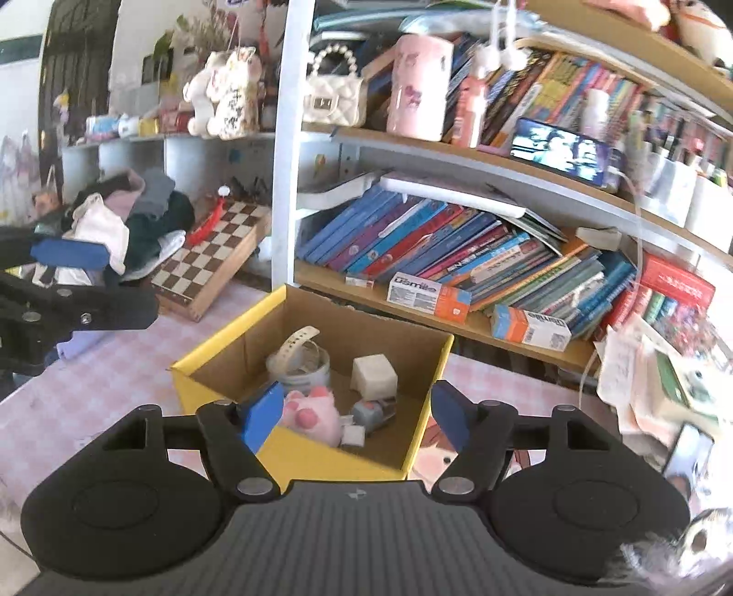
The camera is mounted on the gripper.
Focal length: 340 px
Query: How far does pixel (192, 109) lie from the point of view of this shot? A rough figure will do.
Result: 62 centimetres
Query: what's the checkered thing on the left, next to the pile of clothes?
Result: It looks like a wooden chessboard with brown and white squares.
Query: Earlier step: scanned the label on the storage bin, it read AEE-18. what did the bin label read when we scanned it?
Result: AEE-18
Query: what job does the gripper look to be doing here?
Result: Likely sorting small items with an open box
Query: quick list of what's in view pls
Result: An open yellow box with small items and a pink plush-looking toy, shelves of books, a chessboard, a pile of clothes, a white handbag, two phones and black gripper jaws.
Query: How far is the yellow box at pixel (293, 451) from pixel (598, 188)? A rough figure will do.
Result: 51 centimetres
Query: How far off is the yellow box at pixel (293, 451) from whoever took this picture? A rough figure will do.
Result: 26 centimetres
